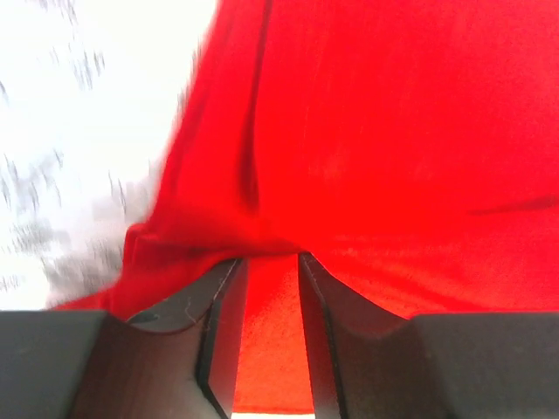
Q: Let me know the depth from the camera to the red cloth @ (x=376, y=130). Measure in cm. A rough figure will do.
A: 12 cm
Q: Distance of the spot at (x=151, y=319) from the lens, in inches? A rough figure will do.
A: 3 in
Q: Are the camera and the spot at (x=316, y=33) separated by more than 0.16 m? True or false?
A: false
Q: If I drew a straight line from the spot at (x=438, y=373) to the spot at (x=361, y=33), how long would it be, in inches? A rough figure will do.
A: 4 in
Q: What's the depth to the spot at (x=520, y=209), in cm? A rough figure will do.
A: 13 cm
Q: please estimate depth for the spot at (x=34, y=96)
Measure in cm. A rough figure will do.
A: 10 cm
